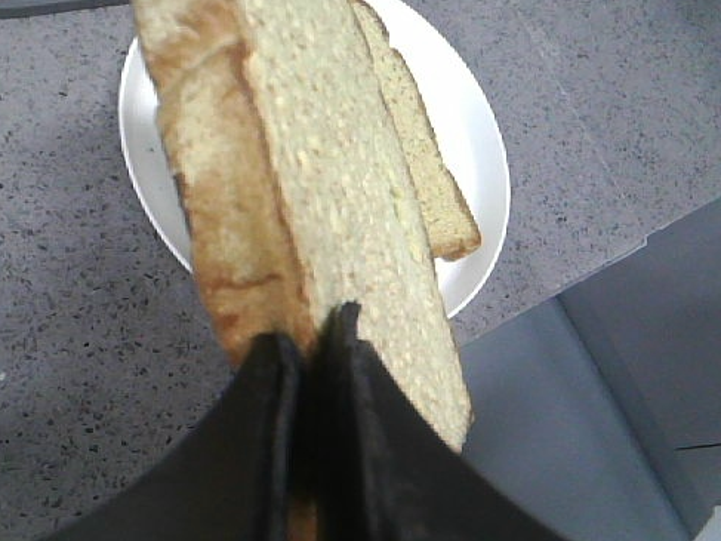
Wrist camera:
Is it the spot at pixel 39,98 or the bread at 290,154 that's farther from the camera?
the spot at pixel 39,98
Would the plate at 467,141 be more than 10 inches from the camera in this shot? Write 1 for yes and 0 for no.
1
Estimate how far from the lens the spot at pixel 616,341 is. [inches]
54.4 inches
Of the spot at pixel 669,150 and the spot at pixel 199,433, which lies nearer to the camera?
the spot at pixel 199,433
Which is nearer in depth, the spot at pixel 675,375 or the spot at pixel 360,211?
the spot at pixel 360,211
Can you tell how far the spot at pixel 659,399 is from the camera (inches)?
53.7 inches
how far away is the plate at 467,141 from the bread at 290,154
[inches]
9.8 inches
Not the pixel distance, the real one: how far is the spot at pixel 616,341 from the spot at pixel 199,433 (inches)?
54.5 inches
